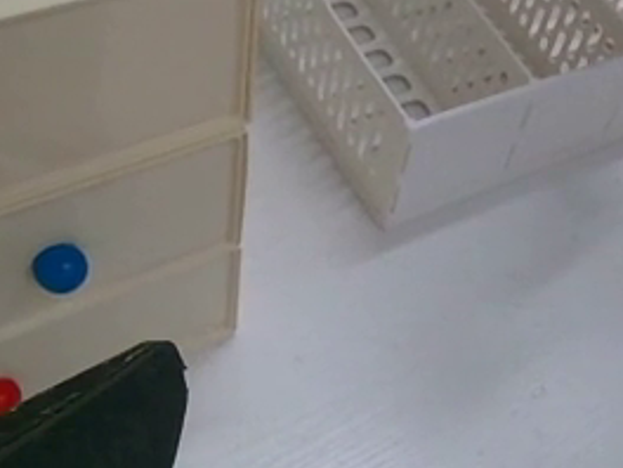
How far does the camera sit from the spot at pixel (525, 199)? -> It's 55.4cm away.
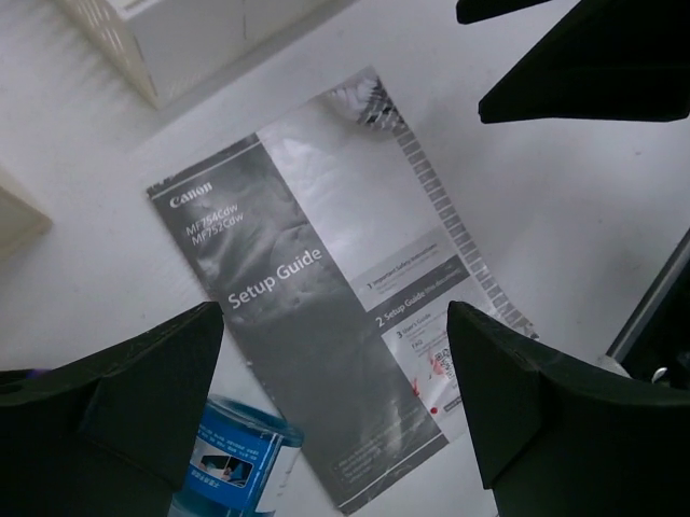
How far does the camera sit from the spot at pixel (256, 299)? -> It's 29.2cm away.
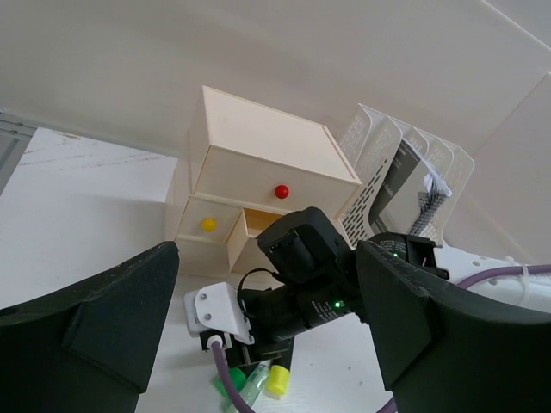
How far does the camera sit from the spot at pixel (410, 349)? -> It's 8.7cm away.
